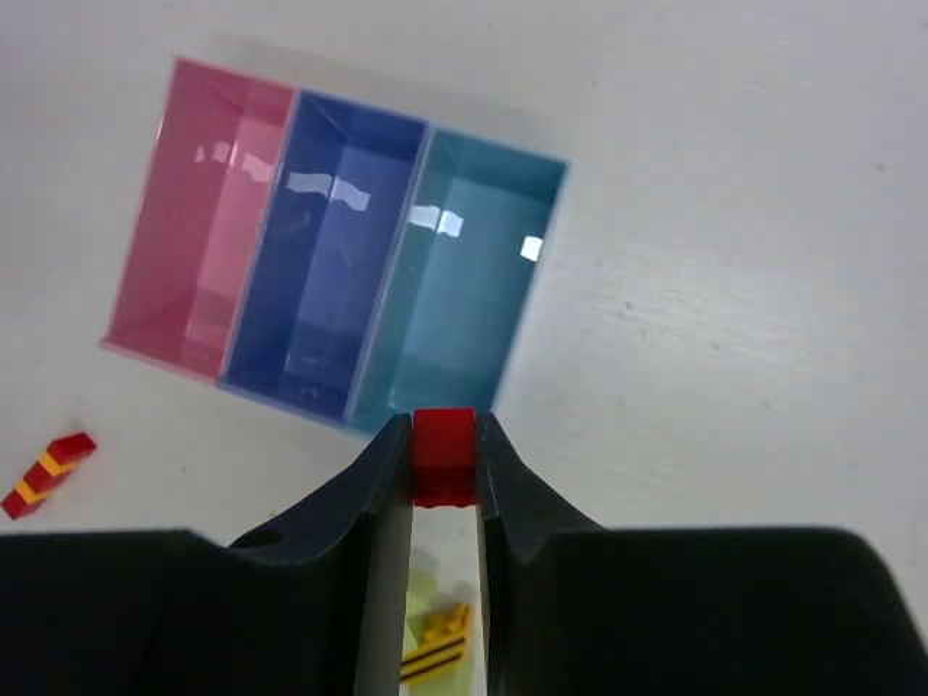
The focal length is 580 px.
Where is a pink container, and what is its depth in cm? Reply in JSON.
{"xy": [224, 122], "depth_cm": 35.9}
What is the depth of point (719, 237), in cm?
34.4
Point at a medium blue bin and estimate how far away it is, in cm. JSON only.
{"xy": [345, 174], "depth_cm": 36.6}
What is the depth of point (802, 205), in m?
0.338
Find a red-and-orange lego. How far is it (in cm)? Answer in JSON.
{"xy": [63, 456], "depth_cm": 37.9}
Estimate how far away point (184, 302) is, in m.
0.375
